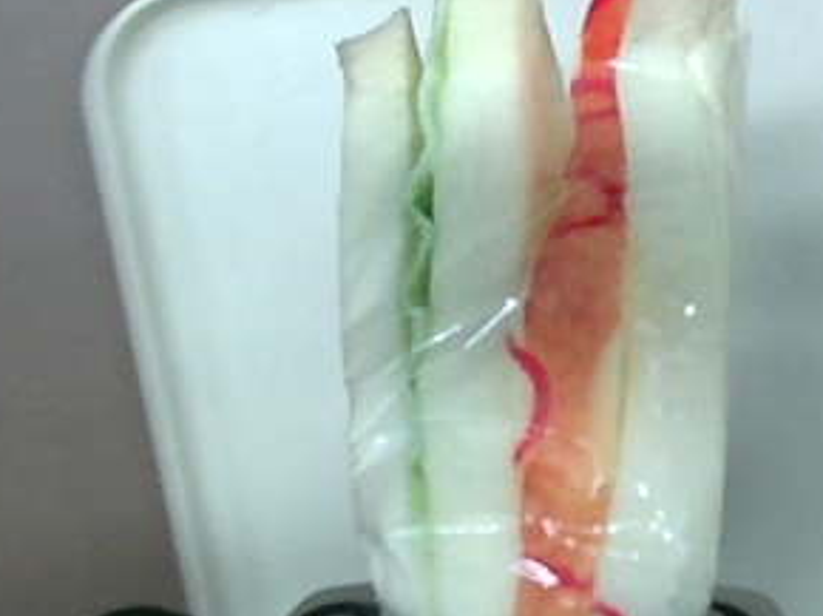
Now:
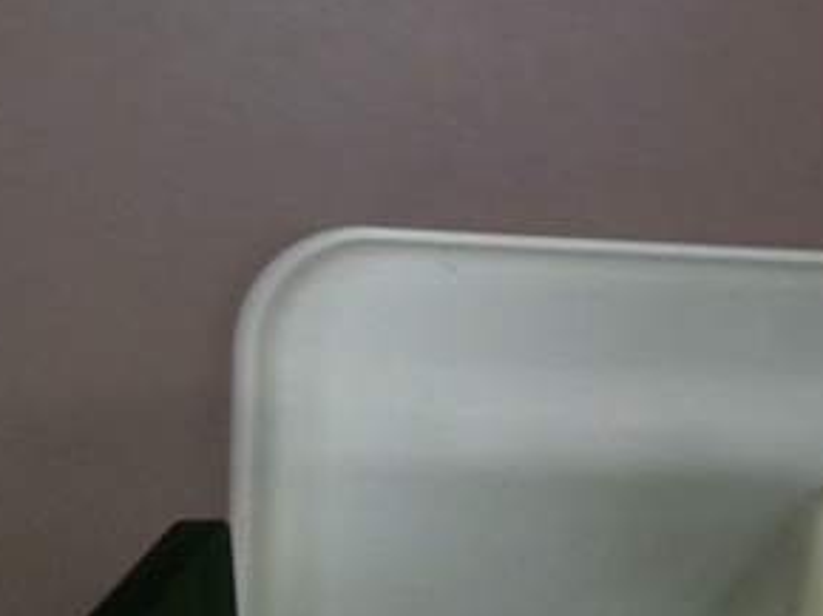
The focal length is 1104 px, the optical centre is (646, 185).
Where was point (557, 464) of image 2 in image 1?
hidden
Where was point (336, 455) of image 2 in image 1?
[190, 195]
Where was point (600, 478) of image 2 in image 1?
hidden
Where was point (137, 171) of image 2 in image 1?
out of view
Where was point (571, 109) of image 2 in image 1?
out of view
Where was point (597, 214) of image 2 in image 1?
out of view
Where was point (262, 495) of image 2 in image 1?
[132, 243]
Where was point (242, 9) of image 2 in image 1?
out of view
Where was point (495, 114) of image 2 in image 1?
out of view
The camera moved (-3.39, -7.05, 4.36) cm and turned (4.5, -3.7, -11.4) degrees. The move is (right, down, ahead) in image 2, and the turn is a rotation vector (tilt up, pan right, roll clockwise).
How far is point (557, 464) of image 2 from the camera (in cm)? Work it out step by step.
Same point in image 1: hidden, so can't triangulate
Depth ≈ 30.7 cm
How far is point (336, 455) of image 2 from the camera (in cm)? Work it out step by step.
Same point in image 1: (190, 195)
Lens distortion: small
Corrected for the turn = (190, 195) rotated by (-4.5, 3.7, 11.4) degrees = (269, 199)
Disparity in y = 199 − 455 = -256 px
Pixels from centre = 199 − 185 = 14 px
Depth = (focal length × move down − pixels from centre × move ahead) ÷ disparity = (1104 × (-7.05) − 14 × 4.36) ÷ (-256) = (-7783.2 − 61.04) ÷ (-256) = -7844.24 ÷ (-256) = 30.6 cm
